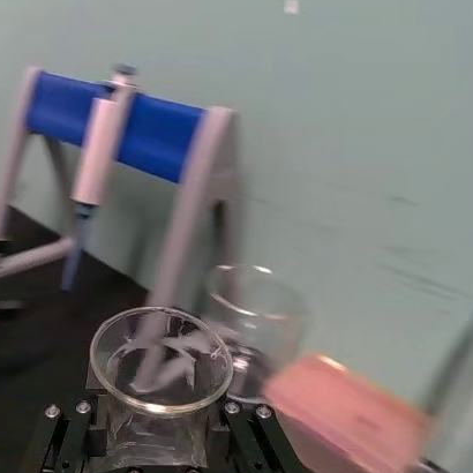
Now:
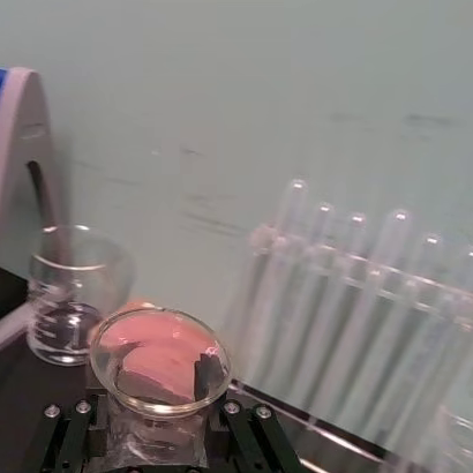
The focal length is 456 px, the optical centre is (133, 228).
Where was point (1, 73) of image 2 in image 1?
[197, 111]
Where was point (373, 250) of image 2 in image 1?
out of view
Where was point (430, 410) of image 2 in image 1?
out of view
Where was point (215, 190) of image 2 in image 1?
[425, 244]
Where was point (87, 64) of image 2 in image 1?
[279, 101]
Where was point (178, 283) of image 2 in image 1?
[364, 340]
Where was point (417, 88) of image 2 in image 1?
out of view
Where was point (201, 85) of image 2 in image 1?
[420, 128]
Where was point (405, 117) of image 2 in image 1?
out of view
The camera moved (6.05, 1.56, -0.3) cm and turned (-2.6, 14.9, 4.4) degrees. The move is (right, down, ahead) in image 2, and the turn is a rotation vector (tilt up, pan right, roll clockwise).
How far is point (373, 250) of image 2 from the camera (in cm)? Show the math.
Match in image 1: out of view, so can't triangulate
Depth by eye ≈ 35.8 cm
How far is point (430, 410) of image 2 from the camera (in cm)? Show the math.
Match in image 1: out of view, so can't triangulate
Depth by eye ≈ 33.5 cm
